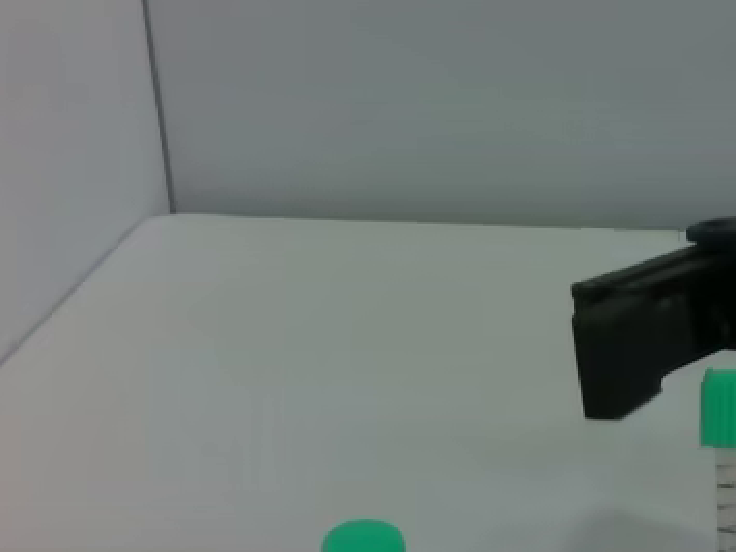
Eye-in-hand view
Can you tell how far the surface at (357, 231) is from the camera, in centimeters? around 78.5 cm
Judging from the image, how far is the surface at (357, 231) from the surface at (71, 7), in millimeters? around 209 mm
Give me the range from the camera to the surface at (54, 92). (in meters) around 0.682 m
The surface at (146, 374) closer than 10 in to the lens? no
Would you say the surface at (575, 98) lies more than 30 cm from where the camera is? yes
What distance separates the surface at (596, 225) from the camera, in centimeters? around 79.1 cm
